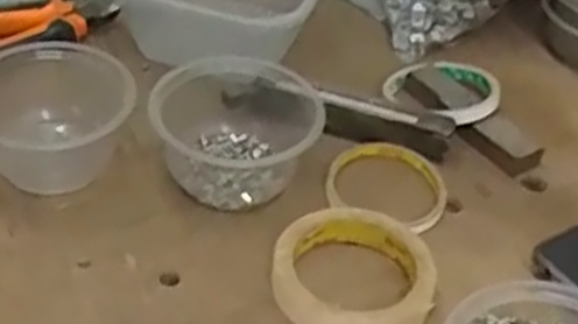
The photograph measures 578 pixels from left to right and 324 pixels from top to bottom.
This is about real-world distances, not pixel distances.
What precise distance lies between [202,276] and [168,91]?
14.1 centimetres

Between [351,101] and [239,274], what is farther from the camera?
[351,101]

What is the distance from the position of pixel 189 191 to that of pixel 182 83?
0.079m

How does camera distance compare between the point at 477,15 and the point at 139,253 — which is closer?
the point at 139,253

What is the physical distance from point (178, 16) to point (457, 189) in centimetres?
24.5

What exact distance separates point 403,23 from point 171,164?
253 millimetres

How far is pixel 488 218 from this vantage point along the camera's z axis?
2.139ft

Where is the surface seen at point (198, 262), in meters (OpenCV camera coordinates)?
(-0.058, 0.064, 0.584)

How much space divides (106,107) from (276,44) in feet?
0.476

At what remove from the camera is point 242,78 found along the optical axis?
67.6 cm

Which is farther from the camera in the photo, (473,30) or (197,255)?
(473,30)

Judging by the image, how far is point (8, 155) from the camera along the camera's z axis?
599mm

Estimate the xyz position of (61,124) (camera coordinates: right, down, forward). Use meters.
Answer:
(-0.166, -0.028, 0.661)

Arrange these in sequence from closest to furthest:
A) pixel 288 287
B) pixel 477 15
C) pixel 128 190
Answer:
pixel 288 287
pixel 128 190
pixel 477 15

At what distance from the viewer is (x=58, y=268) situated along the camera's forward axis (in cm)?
57.0

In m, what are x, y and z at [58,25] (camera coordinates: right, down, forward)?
(-0.185, -0.110, 0.727)

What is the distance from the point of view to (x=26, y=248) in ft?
1.898

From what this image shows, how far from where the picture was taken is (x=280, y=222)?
619mm

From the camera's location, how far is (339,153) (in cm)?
66.4

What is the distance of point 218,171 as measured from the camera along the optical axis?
637 mm

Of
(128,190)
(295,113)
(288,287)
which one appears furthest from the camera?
(295,113)

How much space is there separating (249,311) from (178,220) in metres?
0.090

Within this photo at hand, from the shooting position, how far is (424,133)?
67.6 centimetres
